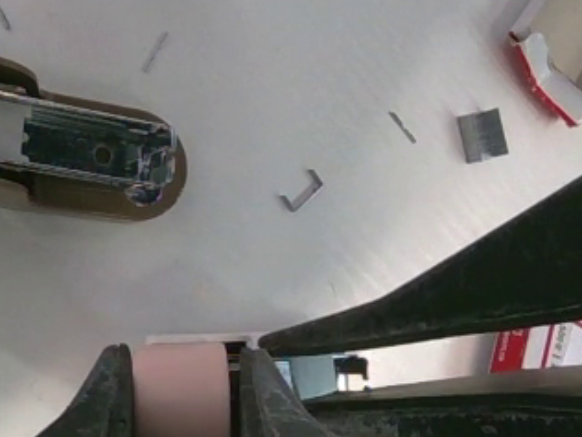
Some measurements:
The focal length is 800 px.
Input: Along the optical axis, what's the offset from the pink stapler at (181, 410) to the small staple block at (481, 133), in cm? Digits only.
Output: 14.1
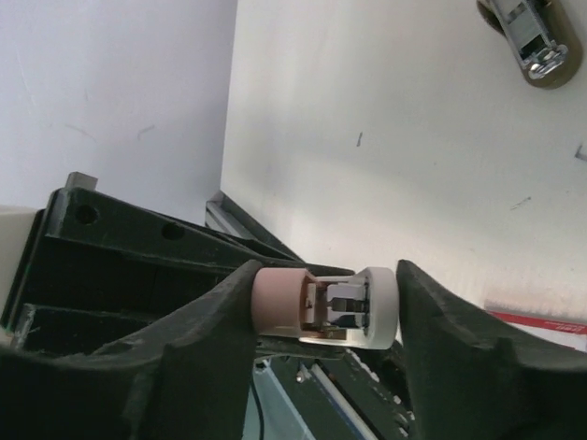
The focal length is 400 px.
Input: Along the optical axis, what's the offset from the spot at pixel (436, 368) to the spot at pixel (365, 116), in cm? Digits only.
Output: 24.3
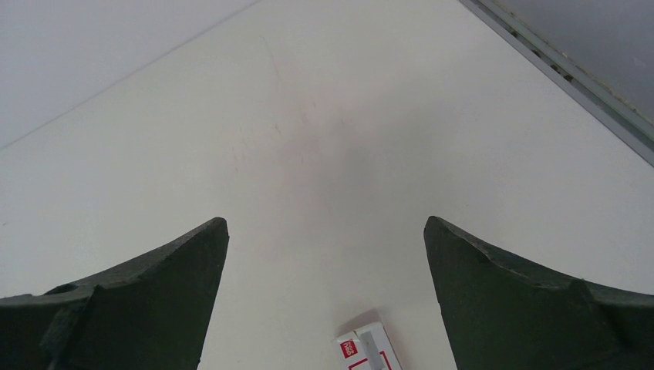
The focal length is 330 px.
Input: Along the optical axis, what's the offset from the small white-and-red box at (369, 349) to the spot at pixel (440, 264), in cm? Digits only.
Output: -9.4
